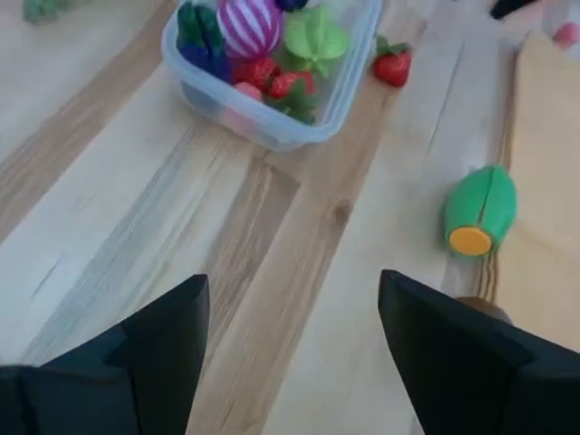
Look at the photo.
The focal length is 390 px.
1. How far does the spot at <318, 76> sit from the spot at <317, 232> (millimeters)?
Around 113 millimeters.
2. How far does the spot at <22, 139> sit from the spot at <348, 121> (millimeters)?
Around 236 millimeters.
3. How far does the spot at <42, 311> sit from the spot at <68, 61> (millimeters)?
Around 164 millimeters.
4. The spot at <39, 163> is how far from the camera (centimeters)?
It's roughly 21.9 centimeters from the lens.
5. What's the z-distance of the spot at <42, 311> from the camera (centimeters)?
Maybe 19.3 centimeters.
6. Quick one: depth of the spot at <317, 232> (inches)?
Close to 11.0 inches.
